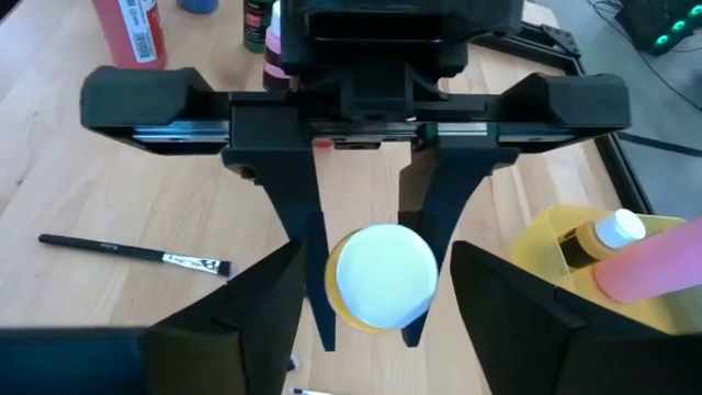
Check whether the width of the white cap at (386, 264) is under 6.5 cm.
yes
